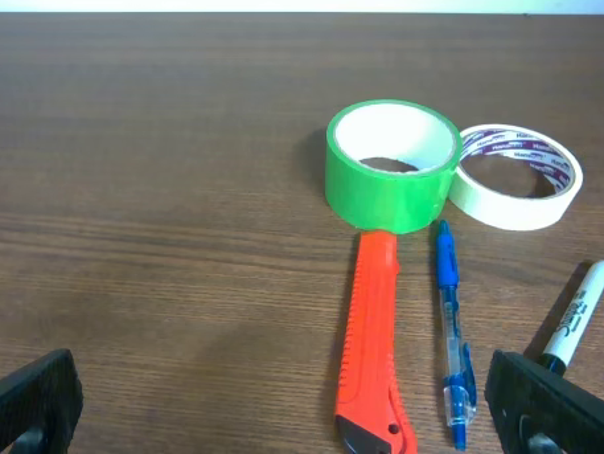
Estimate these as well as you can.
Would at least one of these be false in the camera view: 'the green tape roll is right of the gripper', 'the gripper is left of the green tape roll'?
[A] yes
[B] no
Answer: B
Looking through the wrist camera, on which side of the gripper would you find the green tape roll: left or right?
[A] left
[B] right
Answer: B
